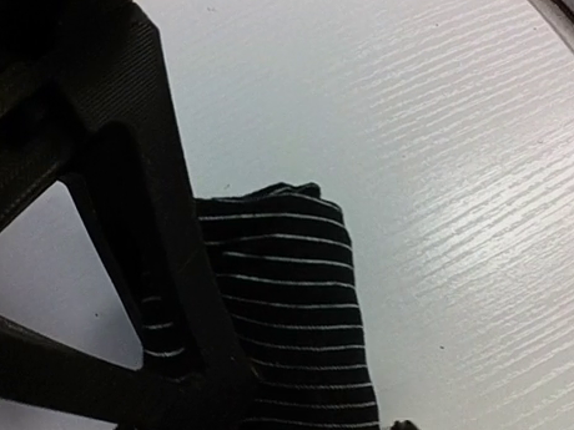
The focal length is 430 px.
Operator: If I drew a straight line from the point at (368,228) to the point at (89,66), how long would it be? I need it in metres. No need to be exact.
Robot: roughly 0.09 m
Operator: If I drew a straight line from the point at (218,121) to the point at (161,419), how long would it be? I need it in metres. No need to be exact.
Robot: roughly 0.10 m
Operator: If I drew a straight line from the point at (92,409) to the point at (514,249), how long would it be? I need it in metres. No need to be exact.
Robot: roughly 0.11 m
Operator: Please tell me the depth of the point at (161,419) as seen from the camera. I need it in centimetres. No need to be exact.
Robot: The depth is 7 cm.
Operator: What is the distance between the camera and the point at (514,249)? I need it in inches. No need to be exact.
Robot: 4 in, roughly.
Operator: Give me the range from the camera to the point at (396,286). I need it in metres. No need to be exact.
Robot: Maybe 0.12 m.
